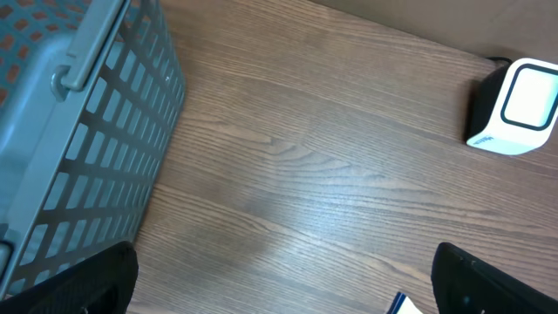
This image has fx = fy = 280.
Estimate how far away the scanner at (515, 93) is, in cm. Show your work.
Physical size ~ 14.6 cm
Opposite edges: (505, 155), (522, 58)
Size in the image = sqrt((522 - 505)**2 + (155 - 58)**2) = 98 px
Depth = focal length * physical size / size in the image = 280 * 14.6 / 98 = 41.7 cm
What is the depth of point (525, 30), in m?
0.423
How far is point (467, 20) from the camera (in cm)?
43.9
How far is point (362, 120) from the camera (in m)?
0.462
